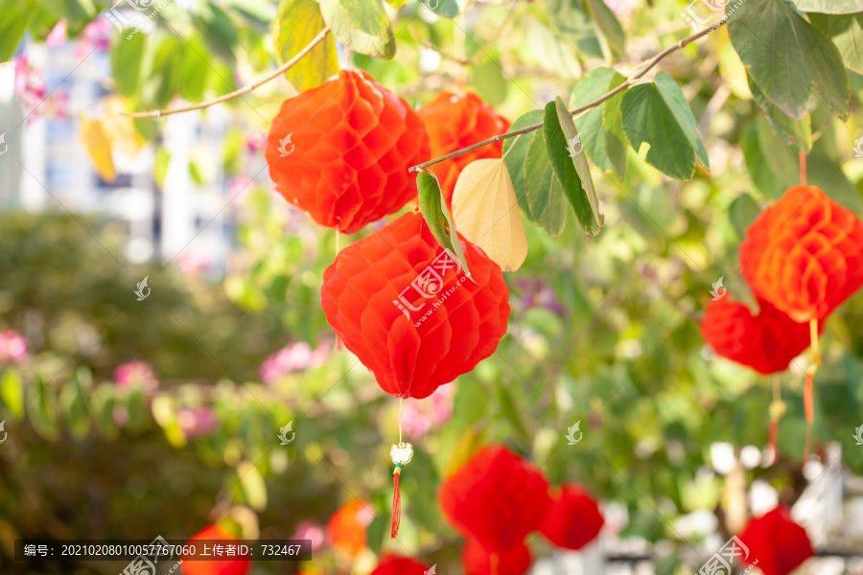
Operator: Compute the depth of the yellow leaf at (x=490, y=212) in camera coordinates.
(A) 95.9cm
(B) 22.9cm
(C) 46.8cm
Robot: C
Operator: Measure the green leaf at (x=569, y=168) for me, longest side.
(A) 15.1cm
(B) 6.9cm
Robot: B
Operator: What does the thin hanging string at (x=809, y=384) measure lengthwise?
(A) 9.7cm
(B) 20.1cm
(C) 4.7cm
Robot: A
Operator: how wide the thin hanging string at (x=809, y=384) is?
Robot: 0.7cm
